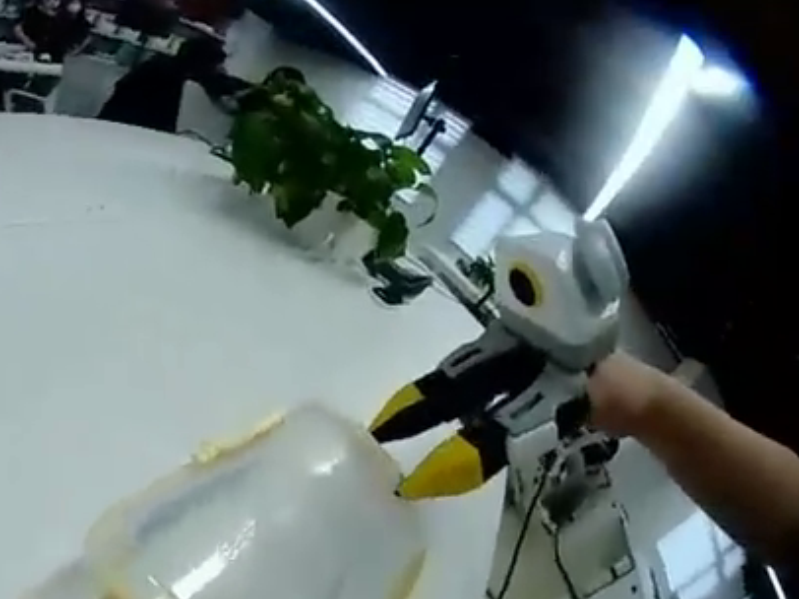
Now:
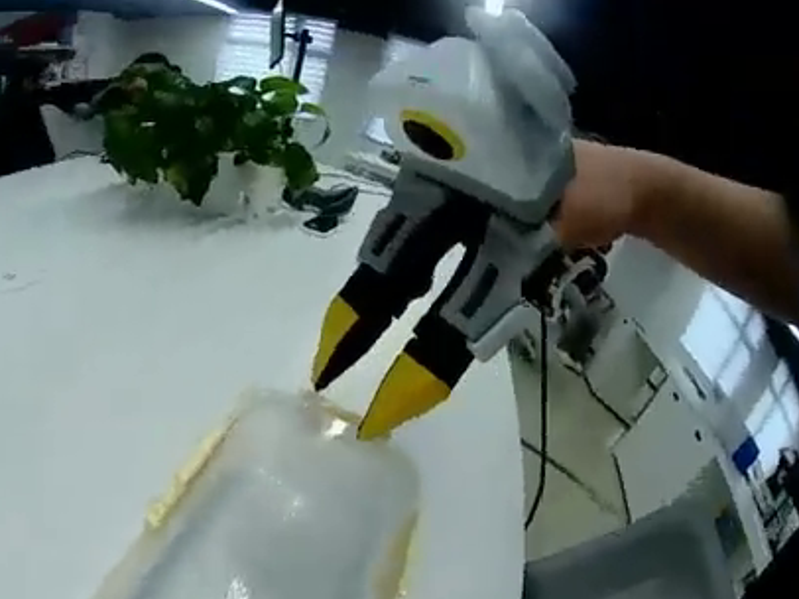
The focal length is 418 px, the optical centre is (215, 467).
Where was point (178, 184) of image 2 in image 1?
[279, 201]
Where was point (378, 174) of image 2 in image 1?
[448, 278]
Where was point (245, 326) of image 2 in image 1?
[294, 350]
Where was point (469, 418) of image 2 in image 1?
[458, 516]
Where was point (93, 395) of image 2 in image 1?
[141, 344]
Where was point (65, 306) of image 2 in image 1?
[141, 258]
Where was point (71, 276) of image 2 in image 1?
[155, 236]
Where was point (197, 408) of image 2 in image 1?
[232, 400]
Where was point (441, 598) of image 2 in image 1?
out of view
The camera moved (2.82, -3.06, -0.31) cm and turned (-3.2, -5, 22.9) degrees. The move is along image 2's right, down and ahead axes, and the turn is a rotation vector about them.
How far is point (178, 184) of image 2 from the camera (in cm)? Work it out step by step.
Match in image 1: (279, 201)
Lens distortion: too large to triangulate
Estimated depth ~ 55.0 cm
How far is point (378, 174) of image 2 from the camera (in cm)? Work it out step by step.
Match in image 1: (448, 278)
Lens distortion: too large to triangulate
Estimated depth ~ 251.4 cm
